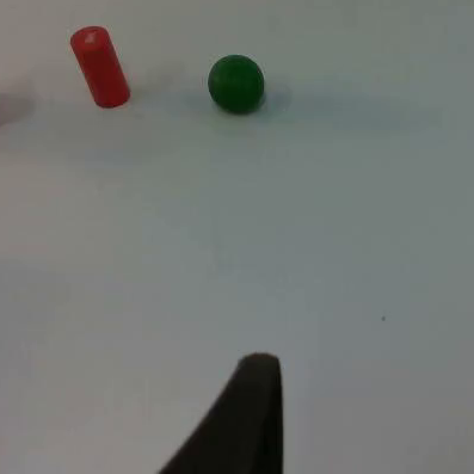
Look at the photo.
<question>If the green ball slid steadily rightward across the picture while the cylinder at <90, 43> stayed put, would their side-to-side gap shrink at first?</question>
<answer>no</answer>
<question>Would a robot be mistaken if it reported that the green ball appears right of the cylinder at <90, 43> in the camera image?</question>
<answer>no</answer>
